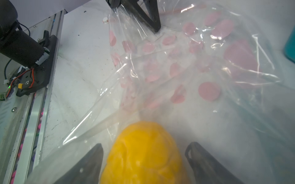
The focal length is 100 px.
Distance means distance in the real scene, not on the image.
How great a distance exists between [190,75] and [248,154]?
9.8 cm

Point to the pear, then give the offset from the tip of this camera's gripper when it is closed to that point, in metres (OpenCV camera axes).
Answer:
(143, 153), offset (-0.002, -0.007, -0.019)

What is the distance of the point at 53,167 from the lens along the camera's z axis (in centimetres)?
13.9

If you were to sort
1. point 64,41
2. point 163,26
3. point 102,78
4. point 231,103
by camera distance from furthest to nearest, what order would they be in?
point 64,41 > point 163,26 > point 102,78 > point 231,103

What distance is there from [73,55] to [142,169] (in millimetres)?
290

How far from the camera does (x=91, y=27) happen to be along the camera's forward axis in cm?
30.2

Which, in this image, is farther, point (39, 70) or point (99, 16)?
point (99, 16)

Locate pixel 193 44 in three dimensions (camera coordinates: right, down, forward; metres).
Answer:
(0.079, -0.071, 0.173)

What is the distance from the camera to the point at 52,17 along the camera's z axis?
44.6 centimetres

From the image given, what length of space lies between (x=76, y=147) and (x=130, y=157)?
0.370ft

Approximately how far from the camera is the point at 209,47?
0.532 ft

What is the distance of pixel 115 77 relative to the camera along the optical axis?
18.5 centimetres

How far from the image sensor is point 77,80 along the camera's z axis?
20.9 centimetres

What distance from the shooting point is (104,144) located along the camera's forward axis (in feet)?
0.44

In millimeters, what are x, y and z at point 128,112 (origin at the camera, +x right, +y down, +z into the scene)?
(-25, 30, 148)

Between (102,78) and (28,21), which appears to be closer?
(102,78)

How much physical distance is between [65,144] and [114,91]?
0.10m

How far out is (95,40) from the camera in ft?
0.86
